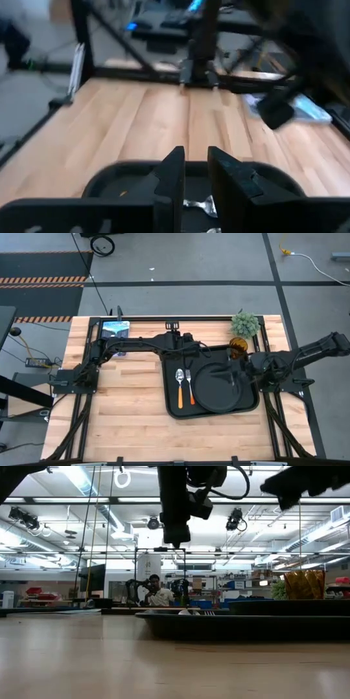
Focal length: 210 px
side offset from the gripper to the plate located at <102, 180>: Left by 13.5 cm.
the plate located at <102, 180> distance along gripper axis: 18.8 cm.
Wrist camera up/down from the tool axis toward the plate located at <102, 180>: Down.
